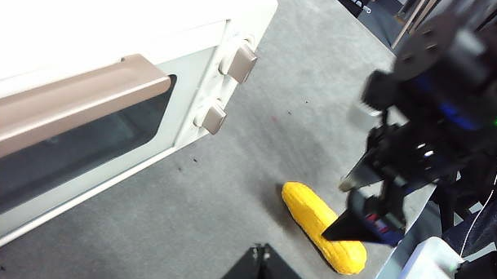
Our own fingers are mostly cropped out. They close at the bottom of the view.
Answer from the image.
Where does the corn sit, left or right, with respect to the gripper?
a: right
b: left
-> a
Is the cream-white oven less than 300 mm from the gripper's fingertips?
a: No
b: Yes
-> b
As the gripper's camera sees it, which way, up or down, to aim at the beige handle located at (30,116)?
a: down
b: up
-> b
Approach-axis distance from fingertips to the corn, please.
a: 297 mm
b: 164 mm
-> a
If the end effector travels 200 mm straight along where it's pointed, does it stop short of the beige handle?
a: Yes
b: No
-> b
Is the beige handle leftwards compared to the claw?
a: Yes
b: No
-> a
